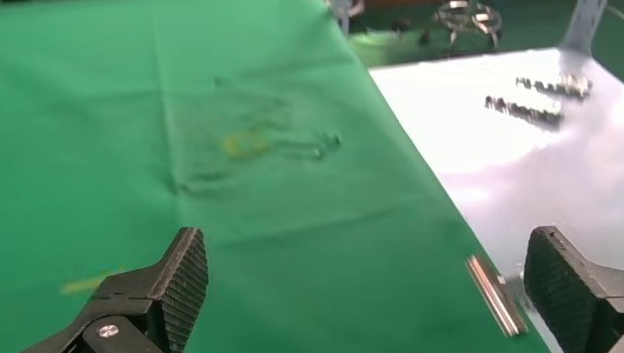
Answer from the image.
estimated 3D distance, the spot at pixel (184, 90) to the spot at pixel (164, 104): 0.036 metres
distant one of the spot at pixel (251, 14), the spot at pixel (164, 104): The spot at pixel (251, 14)
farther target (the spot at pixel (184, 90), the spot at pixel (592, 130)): The spot at pixel (592, 130)
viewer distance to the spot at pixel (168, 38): 0.753 metres
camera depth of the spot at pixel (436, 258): 0.444 metres
